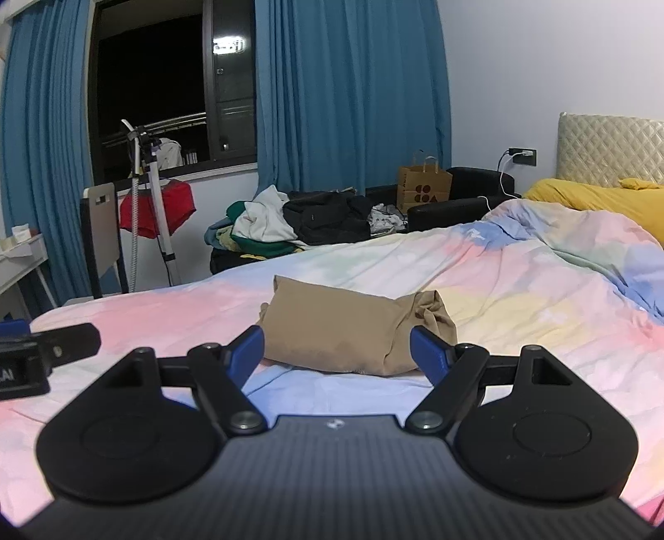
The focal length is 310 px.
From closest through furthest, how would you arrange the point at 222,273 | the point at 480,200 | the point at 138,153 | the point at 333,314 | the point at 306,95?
1. the point at 333,314
2. the point at 222,273
3. the point at 138,153
4. the point at 480,200
5. the point at 306,95

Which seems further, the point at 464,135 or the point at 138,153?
the point at 464,135

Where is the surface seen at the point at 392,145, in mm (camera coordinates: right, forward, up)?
(364, 1901, 739)

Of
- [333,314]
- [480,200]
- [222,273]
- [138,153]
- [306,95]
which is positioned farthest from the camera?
[306,95]

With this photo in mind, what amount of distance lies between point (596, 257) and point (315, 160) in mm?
1558

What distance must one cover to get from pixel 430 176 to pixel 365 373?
1.584 m

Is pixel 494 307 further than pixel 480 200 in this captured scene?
No

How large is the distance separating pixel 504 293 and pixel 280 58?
1688 millimetres

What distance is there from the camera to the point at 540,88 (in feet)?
3.764

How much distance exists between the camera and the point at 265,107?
1.532 metres

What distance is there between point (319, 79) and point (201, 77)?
785 mm

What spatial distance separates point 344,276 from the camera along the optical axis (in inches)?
27.05

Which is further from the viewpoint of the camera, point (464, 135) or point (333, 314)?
point (464, 135)

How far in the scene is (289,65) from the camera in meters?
1.527

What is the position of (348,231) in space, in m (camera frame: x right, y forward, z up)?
(0.054, 1.382, 0.119)

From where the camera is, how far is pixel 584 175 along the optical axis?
963 millimetres

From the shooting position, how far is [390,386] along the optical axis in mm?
375

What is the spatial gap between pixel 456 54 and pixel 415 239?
1.698 metres

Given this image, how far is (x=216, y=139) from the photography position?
172.7 cm

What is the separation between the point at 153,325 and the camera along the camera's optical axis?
1.746 feet

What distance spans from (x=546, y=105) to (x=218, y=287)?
1.662m

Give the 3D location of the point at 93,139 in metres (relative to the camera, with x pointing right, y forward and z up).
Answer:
(-1.623, 1.454, 0.792)

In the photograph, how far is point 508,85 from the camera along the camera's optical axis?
135.6cm
